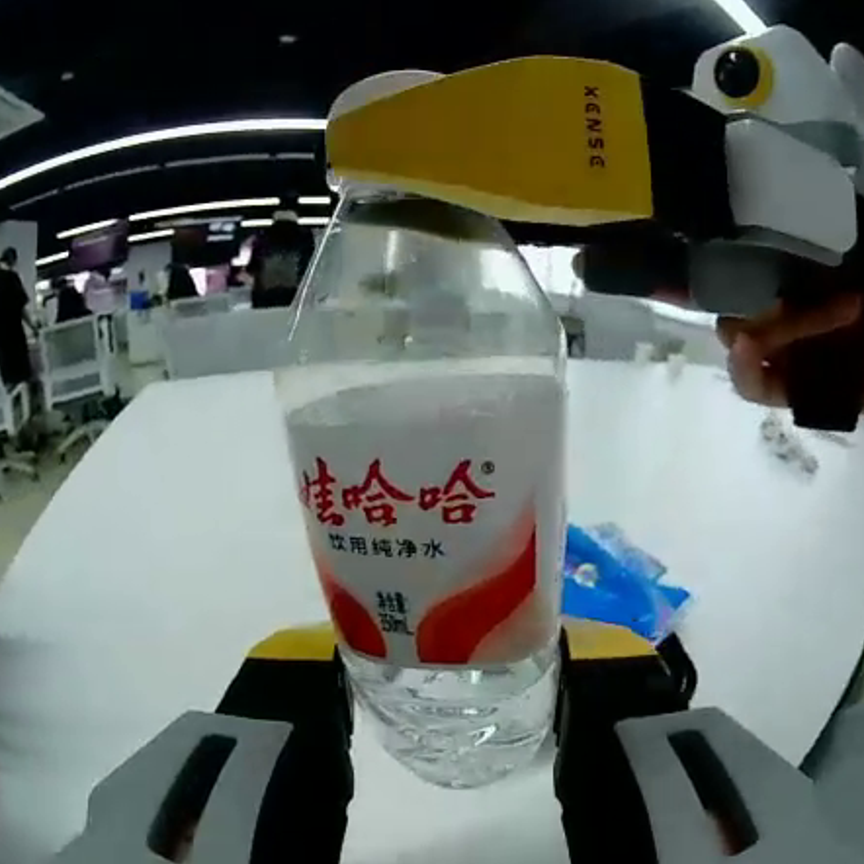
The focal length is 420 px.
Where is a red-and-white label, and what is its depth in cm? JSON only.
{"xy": [429, 477], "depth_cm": 6.0}
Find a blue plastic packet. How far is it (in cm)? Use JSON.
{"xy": [612, 585], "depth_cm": 29.0}
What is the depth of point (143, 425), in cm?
64.2
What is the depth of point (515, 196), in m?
0.05
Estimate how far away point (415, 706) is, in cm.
7.6
